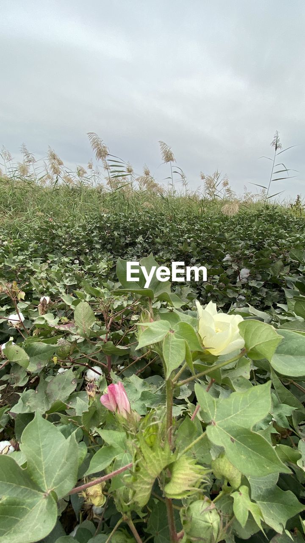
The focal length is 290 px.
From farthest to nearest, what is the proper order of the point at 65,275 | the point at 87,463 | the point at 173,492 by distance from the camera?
1. the point at 65,275
2. the point at 87,463
3. the point at 173,492

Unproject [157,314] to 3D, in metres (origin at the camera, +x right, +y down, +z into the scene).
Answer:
(0.01, 0.09, 0.58)

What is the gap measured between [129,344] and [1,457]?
0.49 m

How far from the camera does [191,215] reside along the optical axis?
3.52 m

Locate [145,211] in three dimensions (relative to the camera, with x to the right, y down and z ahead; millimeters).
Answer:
(-82, -706, 3402)

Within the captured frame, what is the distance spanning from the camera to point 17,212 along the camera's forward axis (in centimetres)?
456

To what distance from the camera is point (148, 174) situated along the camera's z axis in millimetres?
5957

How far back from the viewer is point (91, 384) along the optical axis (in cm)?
58

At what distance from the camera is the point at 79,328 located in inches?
29.3

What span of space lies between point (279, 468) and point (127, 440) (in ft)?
0.51

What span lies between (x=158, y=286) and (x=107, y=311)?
312mm

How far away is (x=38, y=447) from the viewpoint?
1.15 ft

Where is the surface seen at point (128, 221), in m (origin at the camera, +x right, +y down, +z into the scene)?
(-0.23, -0.49, 2.85)

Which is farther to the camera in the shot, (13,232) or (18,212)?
(18,212)

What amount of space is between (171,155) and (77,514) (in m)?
5.73

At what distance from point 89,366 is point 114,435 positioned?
14.8 inches

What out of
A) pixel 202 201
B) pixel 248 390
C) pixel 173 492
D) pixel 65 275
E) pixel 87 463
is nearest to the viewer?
pixel 173 492

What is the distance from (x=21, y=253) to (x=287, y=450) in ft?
6.92

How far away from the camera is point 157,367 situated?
2.60 ft

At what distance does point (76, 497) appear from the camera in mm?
455

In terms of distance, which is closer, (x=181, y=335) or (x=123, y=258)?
(x=181, y=335)

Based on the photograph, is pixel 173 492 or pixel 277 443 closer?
pixel 173 492

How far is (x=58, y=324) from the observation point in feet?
3.13
